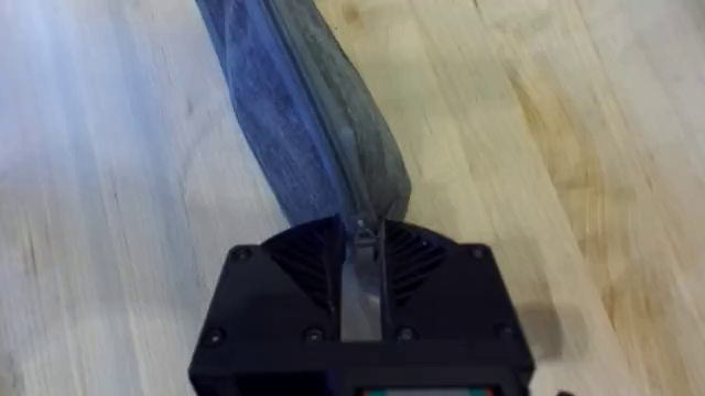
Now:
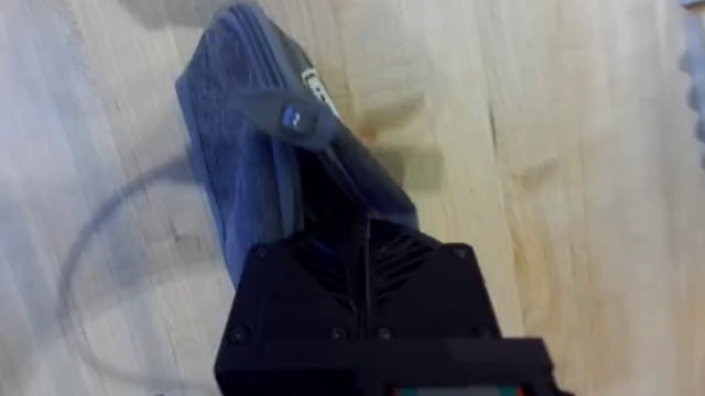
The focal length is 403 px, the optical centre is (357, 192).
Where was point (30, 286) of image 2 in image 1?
[81, 158]
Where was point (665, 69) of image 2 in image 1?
out of view
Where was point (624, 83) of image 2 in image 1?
out of view
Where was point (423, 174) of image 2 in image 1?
[407, 38]
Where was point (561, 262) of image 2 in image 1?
[585, 112]
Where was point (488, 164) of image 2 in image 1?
[473, 22]
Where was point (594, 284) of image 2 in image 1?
[639, 135]
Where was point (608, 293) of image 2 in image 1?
[663, 145]
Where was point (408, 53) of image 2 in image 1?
out of view
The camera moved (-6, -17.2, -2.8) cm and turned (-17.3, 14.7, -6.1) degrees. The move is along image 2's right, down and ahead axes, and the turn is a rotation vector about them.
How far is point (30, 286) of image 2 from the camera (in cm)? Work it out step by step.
Match in image 1: (81, 158)
Lens distortion: small
With the camera's turn undone = (81, 158) rotated by (17.3, -14.7, 6.1) degrees = (-138, -51)
Shift in y = -51 - 286 = -337 px
Pixels from centre = -51 - 192 = -243 px
Depth = (focal length * move down - pixels from centre * move ahead) / shift = (403 * (-17.2) - (-243) * (-2.8)) / (-337) = (-6931.6 - 680.4) / (-337) = -7612 / (-337) = 22.6 cm
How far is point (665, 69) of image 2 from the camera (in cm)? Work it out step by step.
Match in image 1: out of view, so can't triangulate
Depth ~ 29.3 cm
